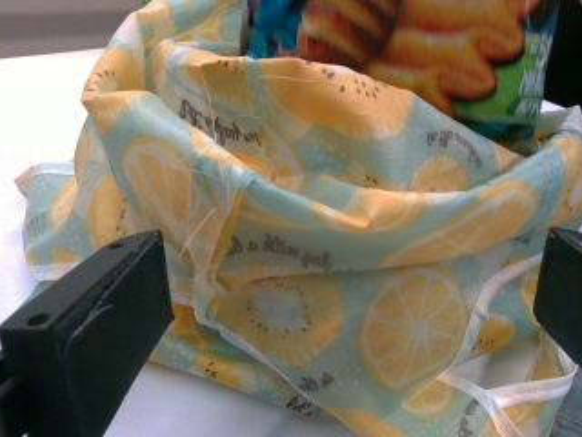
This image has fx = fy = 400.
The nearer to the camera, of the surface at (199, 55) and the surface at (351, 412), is the surface at (199, 55).
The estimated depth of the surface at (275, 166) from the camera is 11.1 cm.
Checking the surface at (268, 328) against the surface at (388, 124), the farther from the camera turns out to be the surface at (268, 328).
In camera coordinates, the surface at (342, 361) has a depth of 13.0 cm.
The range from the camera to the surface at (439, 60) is 11.9 cm.
